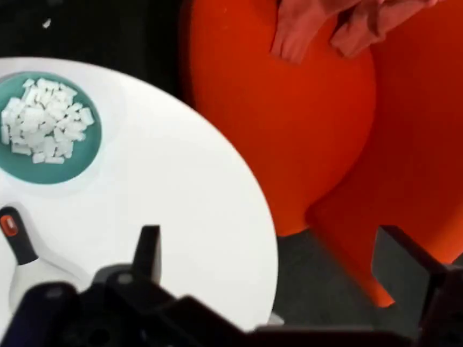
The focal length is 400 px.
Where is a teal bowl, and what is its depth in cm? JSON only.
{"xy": [40, 173], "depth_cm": 65.4}
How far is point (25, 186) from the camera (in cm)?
68.4
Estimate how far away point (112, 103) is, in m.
0.674
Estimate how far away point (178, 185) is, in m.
0.756
